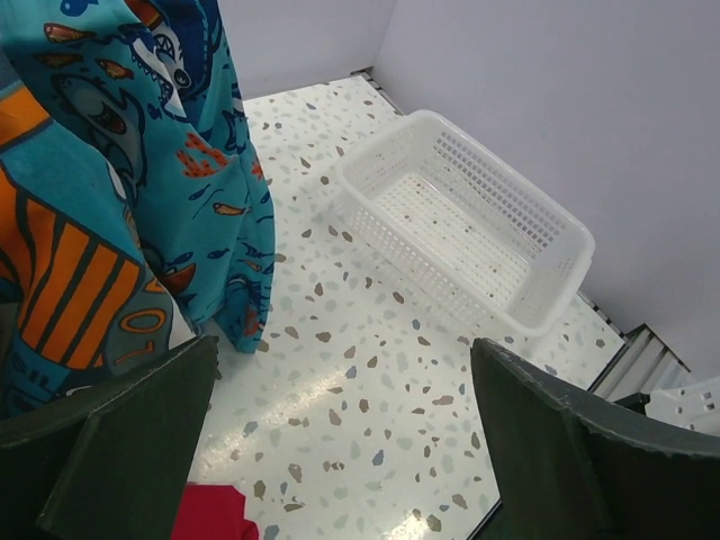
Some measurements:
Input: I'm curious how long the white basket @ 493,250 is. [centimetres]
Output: 36 centimetres
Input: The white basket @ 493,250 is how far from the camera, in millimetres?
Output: 731 millimetres
